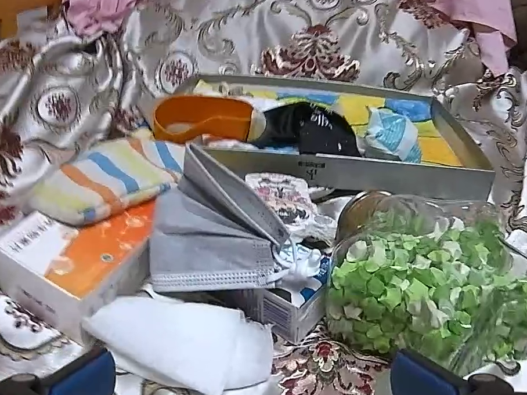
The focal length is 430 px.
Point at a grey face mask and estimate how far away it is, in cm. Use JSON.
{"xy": [211, 231], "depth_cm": 26.5}
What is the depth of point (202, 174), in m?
0.272
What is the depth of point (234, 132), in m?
0.393
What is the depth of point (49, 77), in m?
0.452
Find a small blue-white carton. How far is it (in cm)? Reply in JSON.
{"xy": [295, 307], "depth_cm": 25.5}
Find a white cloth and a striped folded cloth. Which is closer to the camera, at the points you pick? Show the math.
White cloth: at (185, 344), depth ≈ 23.5 cm
Striped folded cloth: at (109, 185), depth ≈ 27.6 cm
Compare the depths: 23.5 < 27.6
Closer to the camera: white cloth
